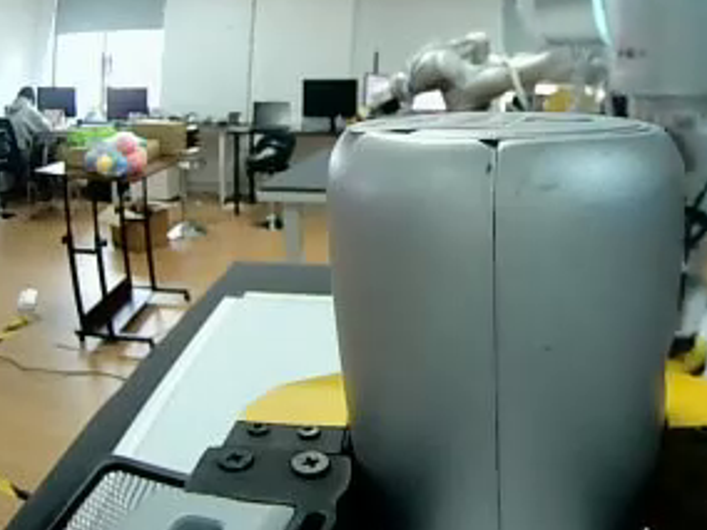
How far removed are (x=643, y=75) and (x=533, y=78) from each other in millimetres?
1304

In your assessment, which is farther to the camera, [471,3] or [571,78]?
[471,3]

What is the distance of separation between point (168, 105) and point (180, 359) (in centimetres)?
500.5

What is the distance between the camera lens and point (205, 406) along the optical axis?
42.7cm

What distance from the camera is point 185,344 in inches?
21.18

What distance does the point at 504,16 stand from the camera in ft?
14.147

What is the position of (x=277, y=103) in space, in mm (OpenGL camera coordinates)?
(-727, 1400, -4587)

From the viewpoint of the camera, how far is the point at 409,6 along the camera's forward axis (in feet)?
14.478

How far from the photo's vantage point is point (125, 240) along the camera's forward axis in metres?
2.718

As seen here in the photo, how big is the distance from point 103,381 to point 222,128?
10.345 feet

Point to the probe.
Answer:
[506, 384]

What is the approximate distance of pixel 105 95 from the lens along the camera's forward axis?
4987mm

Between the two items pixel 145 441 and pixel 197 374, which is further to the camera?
pixel 197 374

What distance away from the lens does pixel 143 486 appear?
322mm

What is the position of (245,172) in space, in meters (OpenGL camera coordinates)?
(-1.032, 0.805, -4.836)

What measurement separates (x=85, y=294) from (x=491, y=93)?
88.00 inches

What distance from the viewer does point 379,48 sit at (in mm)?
4541

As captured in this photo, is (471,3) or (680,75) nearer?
(680,75)
